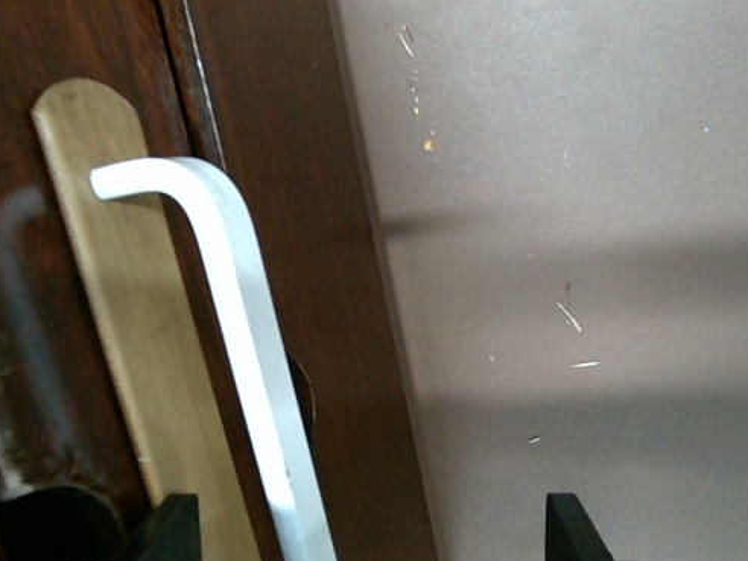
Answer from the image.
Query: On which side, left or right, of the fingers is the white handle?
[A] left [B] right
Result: [A]
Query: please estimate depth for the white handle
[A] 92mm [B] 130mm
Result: [B]
